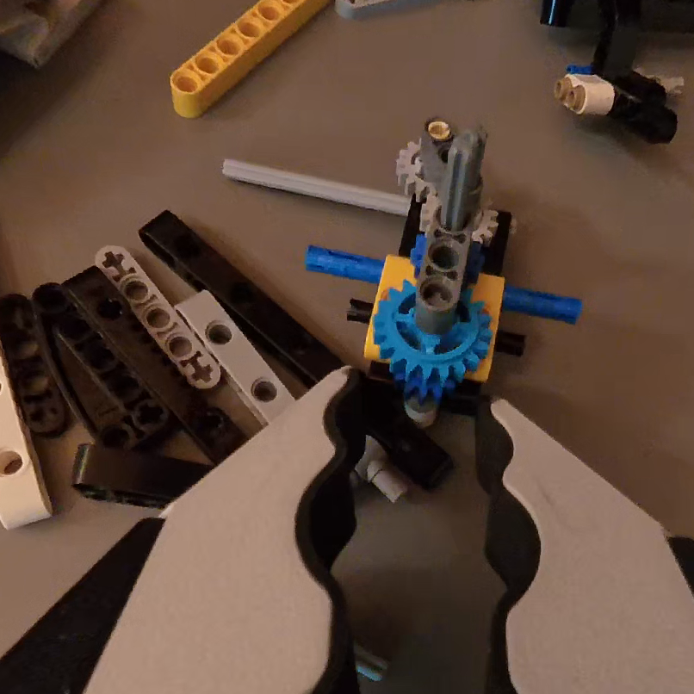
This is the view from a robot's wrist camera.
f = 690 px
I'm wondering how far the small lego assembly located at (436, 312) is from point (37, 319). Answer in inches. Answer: 3
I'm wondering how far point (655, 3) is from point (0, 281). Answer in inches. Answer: 7
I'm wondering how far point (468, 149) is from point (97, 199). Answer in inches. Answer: 4
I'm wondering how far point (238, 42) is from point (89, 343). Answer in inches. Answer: 3
